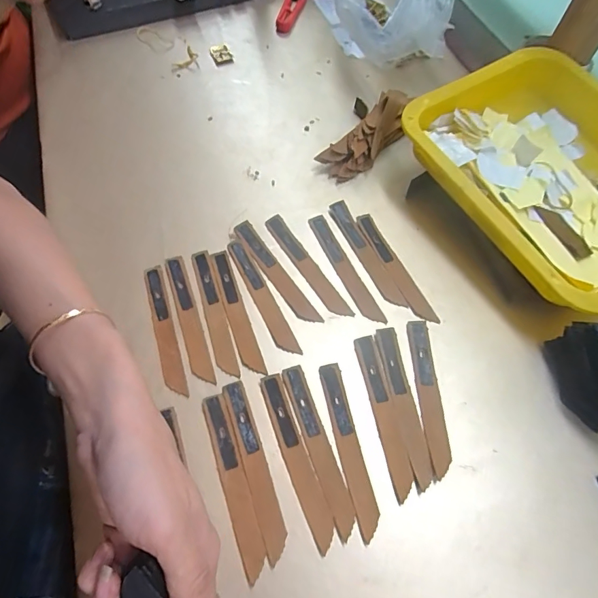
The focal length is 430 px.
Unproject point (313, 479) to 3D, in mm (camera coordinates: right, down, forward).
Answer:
(10, 130, 308)

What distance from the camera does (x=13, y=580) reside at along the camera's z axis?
0.288m

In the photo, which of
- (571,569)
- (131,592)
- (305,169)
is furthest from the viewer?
(305,169)

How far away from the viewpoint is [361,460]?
31.6 centimetres

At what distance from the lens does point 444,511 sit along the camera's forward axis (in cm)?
30.3

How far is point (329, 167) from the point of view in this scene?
45.2 centimetres

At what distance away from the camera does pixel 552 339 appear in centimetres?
36.6

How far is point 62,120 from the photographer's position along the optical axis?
47.4cm

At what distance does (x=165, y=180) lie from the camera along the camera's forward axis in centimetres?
44.2

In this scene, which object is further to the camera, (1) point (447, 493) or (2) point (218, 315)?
(2) point (218, 315)

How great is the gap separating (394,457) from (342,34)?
1.741 feet

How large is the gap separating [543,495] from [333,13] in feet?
1.976

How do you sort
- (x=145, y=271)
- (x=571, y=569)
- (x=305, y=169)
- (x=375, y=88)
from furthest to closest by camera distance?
(x=375, y=88), (x=305, y=169), (x=145, y=271), (x=571, y=569)

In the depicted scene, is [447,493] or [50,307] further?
[447,493]

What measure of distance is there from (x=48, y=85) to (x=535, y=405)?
0.612m

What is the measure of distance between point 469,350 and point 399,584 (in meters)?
0.183

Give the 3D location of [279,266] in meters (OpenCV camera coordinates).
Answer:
(-0.019, -0.031, 0.395)

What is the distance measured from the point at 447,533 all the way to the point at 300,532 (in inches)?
3.96

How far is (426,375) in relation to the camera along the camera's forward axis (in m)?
0.351

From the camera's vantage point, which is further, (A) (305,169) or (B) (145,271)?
(A) (305,169)

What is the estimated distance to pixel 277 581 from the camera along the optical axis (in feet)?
0.908

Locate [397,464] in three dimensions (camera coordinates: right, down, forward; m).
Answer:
(0.071, 0.122, 0.316)

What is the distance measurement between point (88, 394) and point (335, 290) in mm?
229
